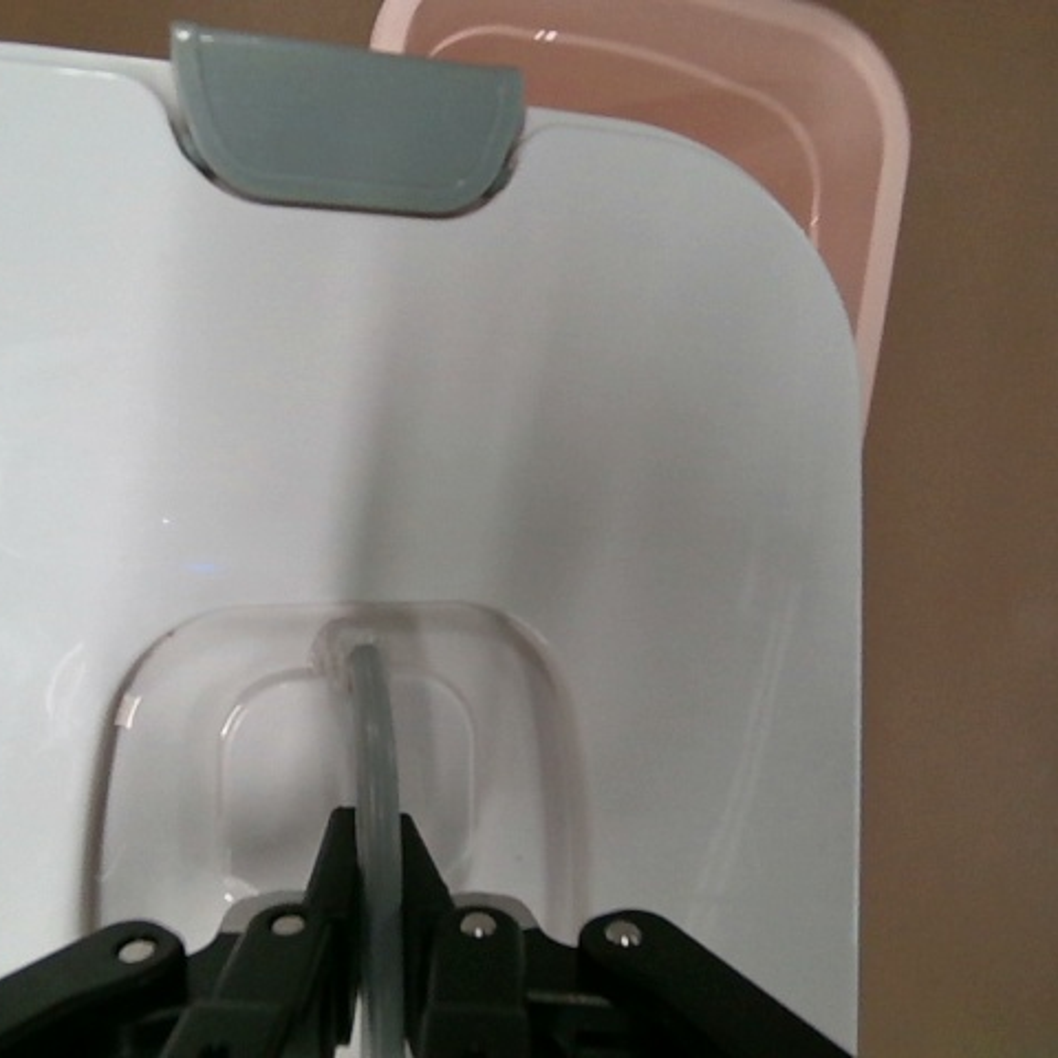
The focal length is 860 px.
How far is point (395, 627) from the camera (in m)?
0.177
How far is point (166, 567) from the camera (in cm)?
16.9
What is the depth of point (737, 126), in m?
0.367
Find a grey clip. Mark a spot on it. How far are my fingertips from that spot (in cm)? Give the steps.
Where the fingertips would meet: pixel (378, 861), depth ≈ 16.4 cm
Grey clip: pixel (349, 122), depth ≈ 16.4 cm
Forward = object depth − fingertip depth = 16.4 − 16.4 = 0.0 cm
Right of the fingertips ≈ -0.6 cm
Down from the fingertips ≈ -14.3 cm
Total distance = √(forward² + right² + down²) = √(0.0² + (-0.6)² + (-14.3)²) = 14.3 cm
